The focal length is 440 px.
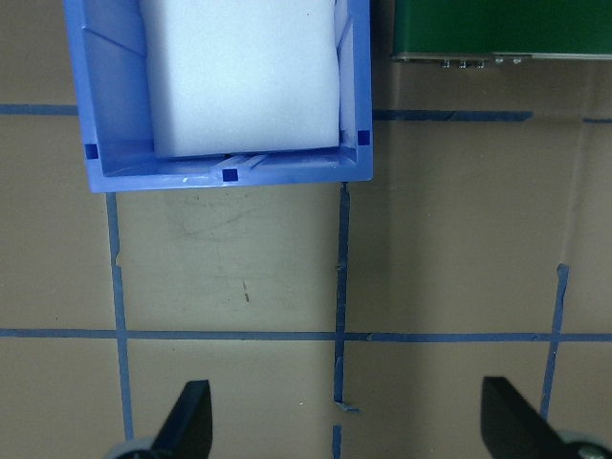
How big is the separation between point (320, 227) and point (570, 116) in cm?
27.2

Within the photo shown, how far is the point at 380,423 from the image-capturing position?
0.514m

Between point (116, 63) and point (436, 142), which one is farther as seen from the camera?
point (436, 142)

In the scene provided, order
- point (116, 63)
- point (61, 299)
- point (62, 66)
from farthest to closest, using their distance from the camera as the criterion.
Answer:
point (61, 299) → point (62, 66) → point (116, 63)

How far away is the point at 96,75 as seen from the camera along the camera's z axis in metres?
0.310

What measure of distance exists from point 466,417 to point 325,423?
16.3cm

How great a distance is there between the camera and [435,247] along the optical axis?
0.468 m

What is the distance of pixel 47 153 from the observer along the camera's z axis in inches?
17.64

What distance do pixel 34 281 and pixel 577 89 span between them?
594mm

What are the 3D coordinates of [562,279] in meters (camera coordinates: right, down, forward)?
(0.272, 0.054, 0.476)

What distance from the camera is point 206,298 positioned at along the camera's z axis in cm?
48.2

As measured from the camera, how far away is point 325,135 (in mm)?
410

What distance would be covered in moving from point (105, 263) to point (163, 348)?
4.45 inches

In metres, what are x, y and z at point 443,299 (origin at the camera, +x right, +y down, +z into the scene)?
(0.145, 0.076, 0.481)

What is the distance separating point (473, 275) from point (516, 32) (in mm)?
241

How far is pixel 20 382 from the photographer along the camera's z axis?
50.4 centimetres

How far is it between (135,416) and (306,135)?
0.379m

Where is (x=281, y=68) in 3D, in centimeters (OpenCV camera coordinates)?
(-2.5, -14.5, 39.7)

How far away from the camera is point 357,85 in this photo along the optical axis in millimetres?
305

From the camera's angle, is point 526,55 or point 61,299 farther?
point 61,299

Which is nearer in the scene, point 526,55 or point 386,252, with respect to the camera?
point 526,55

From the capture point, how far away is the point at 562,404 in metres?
0.509

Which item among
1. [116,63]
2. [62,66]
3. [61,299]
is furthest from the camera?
[61,299]
